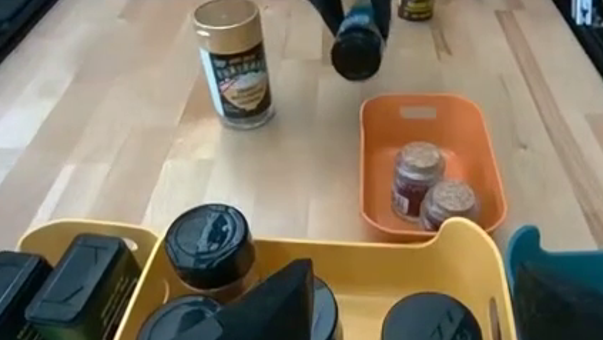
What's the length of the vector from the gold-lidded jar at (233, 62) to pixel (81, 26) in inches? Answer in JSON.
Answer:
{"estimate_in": 13.3}
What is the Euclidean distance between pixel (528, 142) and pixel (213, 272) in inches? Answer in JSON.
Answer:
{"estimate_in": 13.6}
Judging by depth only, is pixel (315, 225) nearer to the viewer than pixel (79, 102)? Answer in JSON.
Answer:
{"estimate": true}
